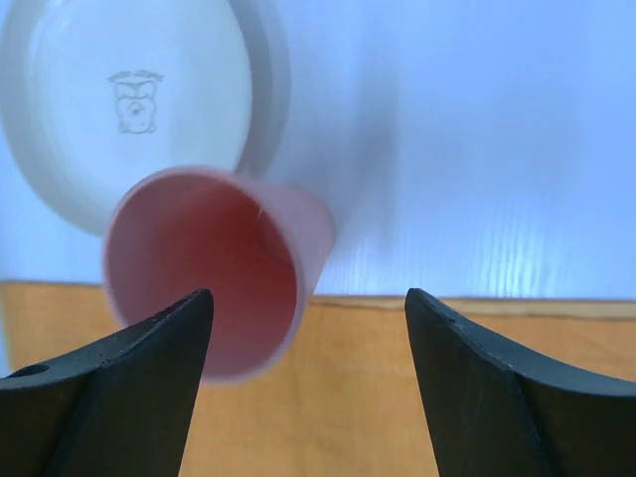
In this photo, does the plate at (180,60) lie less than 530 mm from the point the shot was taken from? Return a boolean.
true

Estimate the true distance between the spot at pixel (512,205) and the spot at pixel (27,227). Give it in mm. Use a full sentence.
From the spot at pixel (512,205) to the spot at pixel (27,227) it is 380 mm.

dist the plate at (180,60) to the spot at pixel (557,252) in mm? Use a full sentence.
The direct distance between the plate at (180,60) and the spot at pixel (557,252) works out to 283 mm.

